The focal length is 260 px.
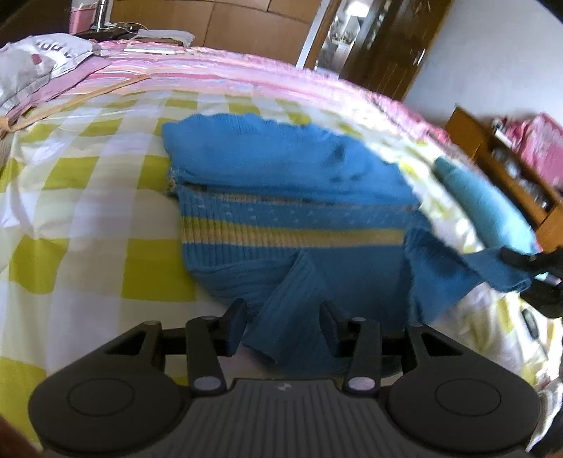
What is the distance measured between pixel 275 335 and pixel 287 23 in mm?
2366

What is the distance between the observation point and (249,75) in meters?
0.663

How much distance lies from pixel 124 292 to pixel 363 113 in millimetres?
802

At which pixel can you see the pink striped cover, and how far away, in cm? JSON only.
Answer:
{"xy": [246, 74], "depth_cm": 66.0}

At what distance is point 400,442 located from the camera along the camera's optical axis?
3.8cm

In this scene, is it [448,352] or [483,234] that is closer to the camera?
[448,352]

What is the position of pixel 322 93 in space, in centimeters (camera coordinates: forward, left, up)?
(74.5, -12.7, 48.9)

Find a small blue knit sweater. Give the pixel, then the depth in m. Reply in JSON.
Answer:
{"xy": [282, 169], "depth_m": 0.273}

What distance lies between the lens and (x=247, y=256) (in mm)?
208

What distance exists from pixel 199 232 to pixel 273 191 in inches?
3.69

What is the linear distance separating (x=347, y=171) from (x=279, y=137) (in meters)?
0.116

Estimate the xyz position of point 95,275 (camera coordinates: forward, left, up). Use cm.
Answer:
(15.4, 13.7, -2.3)

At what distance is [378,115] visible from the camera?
30.85 inches

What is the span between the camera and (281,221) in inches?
9.67

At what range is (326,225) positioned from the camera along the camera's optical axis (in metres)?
0.262

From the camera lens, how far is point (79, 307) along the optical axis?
5.26 inches

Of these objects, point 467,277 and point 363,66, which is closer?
point 467,277

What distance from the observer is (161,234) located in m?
0.198

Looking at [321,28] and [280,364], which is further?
[321,28]

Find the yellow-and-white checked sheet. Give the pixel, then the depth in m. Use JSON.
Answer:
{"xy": [88, 197], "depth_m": 0.189}
